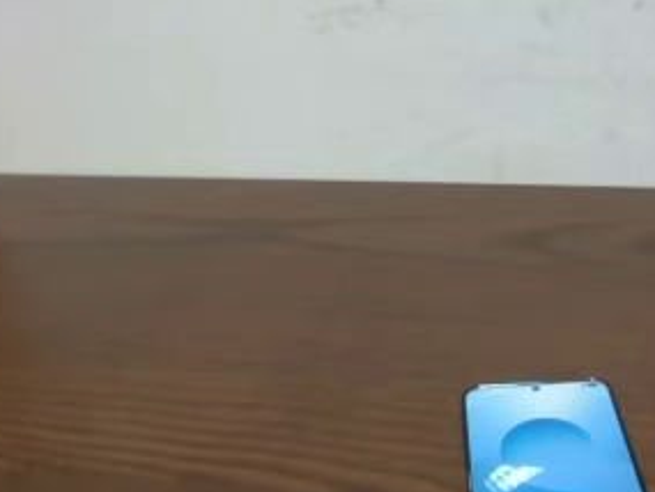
How distant is pixel (463, 97) from pixel (384, 373)? In cm, please. Just the number. -> 27.0
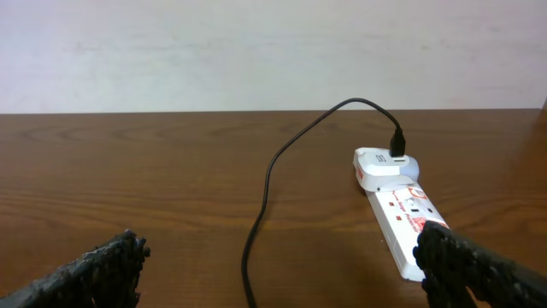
How distant is pixel (265, 166) from pixel (85, 268)? In cm, please. Just the number. -> 36.0
